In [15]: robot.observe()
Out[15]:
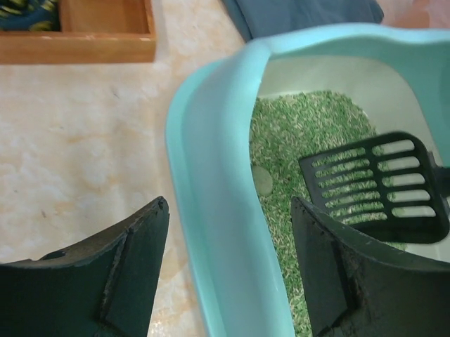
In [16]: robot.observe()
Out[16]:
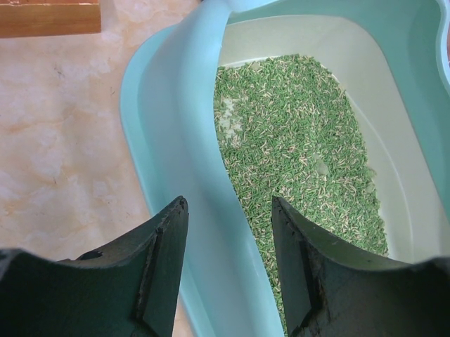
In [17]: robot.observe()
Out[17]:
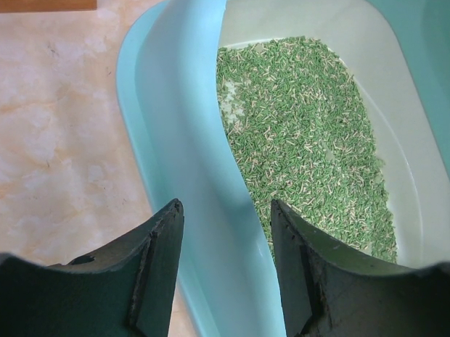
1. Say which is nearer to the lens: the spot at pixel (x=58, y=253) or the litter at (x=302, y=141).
The spot at pixel (x=58, y=253) is closest.
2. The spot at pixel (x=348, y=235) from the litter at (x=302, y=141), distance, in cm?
13.2 centimeters
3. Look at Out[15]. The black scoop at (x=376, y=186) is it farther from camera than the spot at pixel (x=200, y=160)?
Yep
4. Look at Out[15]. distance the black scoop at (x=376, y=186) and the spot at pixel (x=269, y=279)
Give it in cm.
I get 14.4 centimeters.
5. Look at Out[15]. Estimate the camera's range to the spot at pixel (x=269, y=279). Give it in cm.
The depth is 16.5 centimeters.
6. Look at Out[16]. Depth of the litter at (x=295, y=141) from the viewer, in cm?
The depth is 34.9 centimeters.
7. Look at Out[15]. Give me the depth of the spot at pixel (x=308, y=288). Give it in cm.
About 11.5 centimeters from the camera.
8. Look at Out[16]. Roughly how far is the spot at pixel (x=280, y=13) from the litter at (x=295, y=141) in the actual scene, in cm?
I get 14.8 centimeters.
